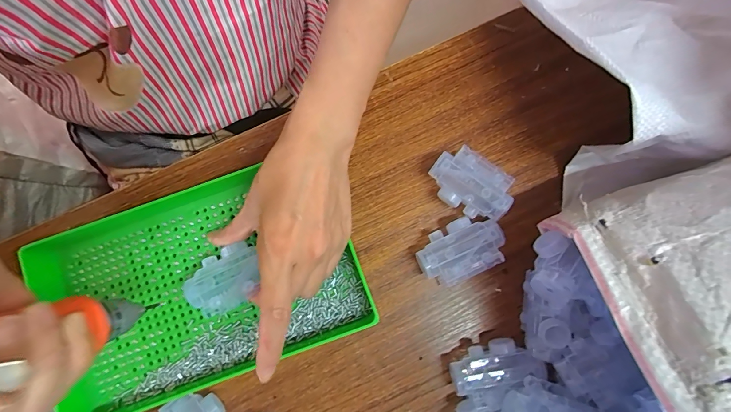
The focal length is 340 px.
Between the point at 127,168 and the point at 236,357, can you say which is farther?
the point at 127,168

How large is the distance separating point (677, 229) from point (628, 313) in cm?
5.8

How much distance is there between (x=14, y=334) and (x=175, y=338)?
0.159 meters

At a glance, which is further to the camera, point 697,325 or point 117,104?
point 117,104

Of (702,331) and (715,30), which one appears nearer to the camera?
(702,331)

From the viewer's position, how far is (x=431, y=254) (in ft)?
0.907

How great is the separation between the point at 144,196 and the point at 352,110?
212 millimetres

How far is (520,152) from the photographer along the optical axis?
0.310 m

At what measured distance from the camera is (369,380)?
0.946 feet

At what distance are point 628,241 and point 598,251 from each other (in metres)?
0.016

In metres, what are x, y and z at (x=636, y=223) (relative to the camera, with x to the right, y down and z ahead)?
(0.160, 0.010, 0.204)

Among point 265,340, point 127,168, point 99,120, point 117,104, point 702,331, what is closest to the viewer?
point 702,331

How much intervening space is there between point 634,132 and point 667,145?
46 mm

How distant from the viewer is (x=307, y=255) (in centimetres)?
22.3

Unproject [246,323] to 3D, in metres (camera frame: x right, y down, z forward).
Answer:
(-0.097, 0.097, 0.283)

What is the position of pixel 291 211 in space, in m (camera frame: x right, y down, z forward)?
(-0.048, 0.004, 0.221)

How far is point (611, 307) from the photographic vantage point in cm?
18.3

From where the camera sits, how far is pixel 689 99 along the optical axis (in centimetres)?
21.4

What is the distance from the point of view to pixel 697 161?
0.808ft

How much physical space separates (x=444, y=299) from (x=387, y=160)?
131 millimetres

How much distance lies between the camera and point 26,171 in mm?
388

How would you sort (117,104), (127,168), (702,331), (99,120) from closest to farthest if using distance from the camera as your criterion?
(702,331), (117,104), (99,120), (127,168)

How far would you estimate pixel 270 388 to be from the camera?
11.41 inches
